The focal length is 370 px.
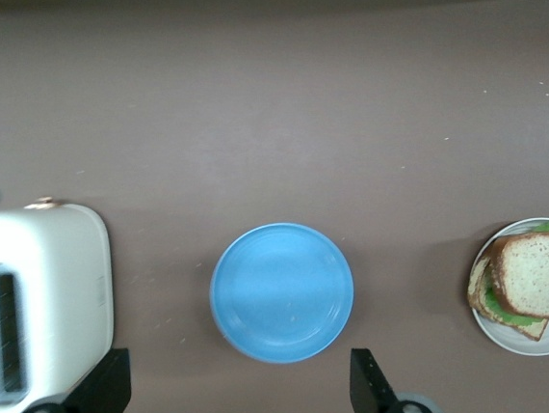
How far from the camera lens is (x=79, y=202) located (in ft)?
1.74

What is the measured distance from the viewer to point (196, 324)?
1.783 feet

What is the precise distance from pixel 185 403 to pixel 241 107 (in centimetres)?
44.5

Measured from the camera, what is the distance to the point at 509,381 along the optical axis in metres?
0.56

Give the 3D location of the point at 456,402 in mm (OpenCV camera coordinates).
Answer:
(275, 298, 562)

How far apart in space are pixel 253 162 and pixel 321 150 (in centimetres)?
9.8

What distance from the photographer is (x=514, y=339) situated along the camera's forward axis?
0.55 metres

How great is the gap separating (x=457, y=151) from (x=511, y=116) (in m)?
0.09

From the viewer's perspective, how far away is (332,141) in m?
0.54

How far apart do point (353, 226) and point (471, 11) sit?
34.7cm

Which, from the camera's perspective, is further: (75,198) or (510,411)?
(510,411)

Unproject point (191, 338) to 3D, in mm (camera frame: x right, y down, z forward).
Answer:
(-124, 195, 544)

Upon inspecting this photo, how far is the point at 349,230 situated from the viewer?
1.791ft

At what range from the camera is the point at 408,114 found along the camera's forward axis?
54.2 cm

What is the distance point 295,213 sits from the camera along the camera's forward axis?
1.778 feet

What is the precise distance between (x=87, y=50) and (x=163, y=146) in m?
0.17

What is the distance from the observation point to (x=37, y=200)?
0.53 m

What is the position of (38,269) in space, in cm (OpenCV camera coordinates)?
(-24.4, 6.5, 37.4)

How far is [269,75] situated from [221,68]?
6.9 cm

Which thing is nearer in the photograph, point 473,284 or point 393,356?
point 473,284
